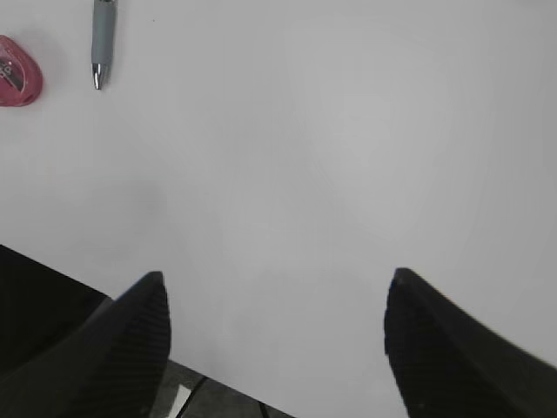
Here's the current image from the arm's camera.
how much to move the arm left or right and up or down so it lines up with the pink sharpener seen at [17, 73]
Give it in centimeters.
Answer: 15.5 to the left, 3.1 up
